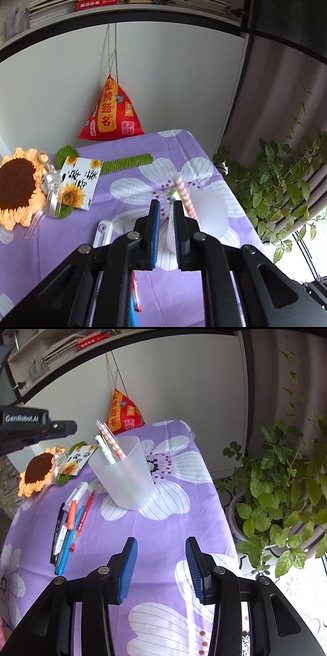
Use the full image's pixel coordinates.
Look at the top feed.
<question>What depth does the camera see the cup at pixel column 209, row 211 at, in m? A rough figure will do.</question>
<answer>Depth: 0.19 m.</answer>
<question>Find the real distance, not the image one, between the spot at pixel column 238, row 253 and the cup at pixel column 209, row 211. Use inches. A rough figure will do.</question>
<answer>Roughly 5 in in a straight line.</answer>
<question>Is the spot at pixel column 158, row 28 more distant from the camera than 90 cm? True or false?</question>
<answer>False.</answer>
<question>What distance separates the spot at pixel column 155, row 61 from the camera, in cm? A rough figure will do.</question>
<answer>The spot at pixel column 155, row 61 sits about 46 cm away.</answer>
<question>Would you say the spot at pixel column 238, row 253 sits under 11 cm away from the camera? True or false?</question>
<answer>True.</answer>
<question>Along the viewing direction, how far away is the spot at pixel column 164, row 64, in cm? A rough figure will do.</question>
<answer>Depth: 48 cm.</answer>
